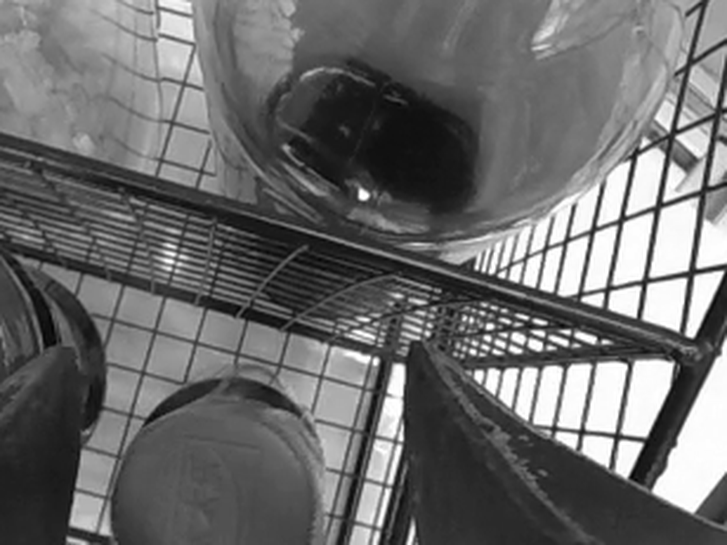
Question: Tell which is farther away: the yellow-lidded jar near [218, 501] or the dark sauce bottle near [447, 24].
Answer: The yellow-lidded jar.

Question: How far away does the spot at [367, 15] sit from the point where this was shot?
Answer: 102 millimeters.

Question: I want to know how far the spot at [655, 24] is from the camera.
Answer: 117 millimeters.

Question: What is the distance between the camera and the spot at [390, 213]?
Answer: 122 millimeters.

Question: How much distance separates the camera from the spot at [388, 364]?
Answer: 310 millimeters.

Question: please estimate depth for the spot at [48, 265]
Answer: 299 millimeters.

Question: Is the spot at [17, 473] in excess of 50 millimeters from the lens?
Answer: Yes.

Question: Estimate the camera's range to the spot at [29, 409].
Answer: 111 millimeters.

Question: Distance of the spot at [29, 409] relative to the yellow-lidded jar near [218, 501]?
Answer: 30 millimeters.

